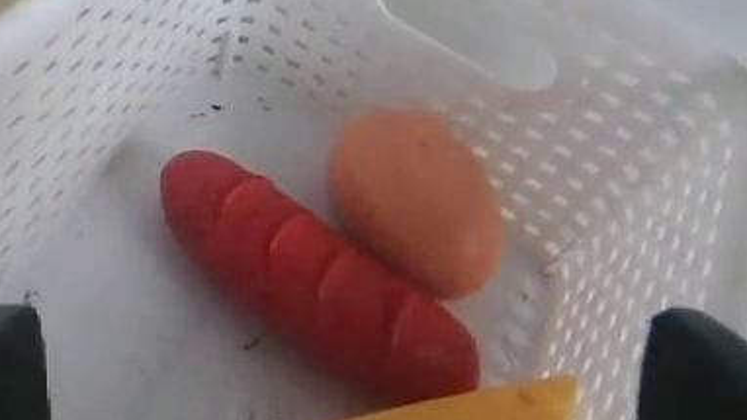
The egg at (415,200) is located 0.144 m from the end effector's fingertips.
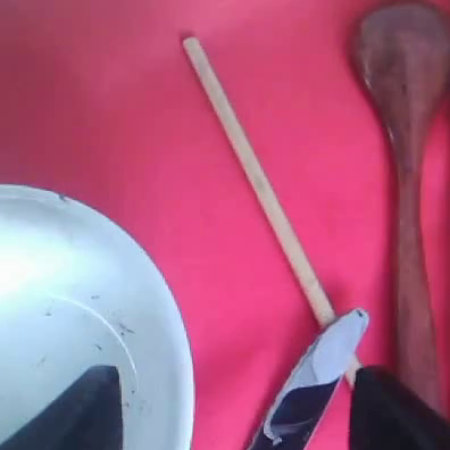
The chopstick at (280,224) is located 0.100 m from the end effector's fingertips.
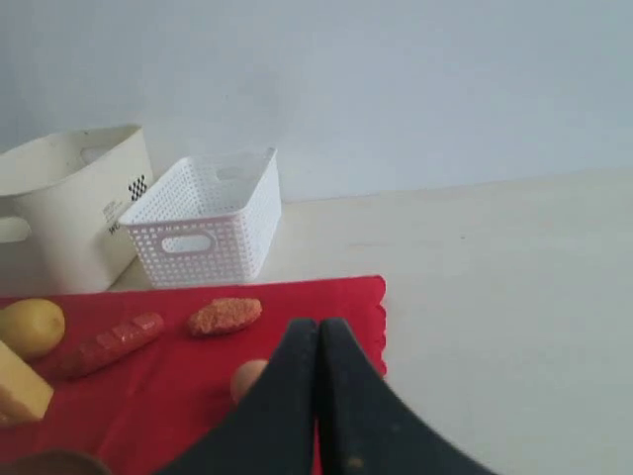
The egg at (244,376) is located 0.266 m from the end effector's fingertips.
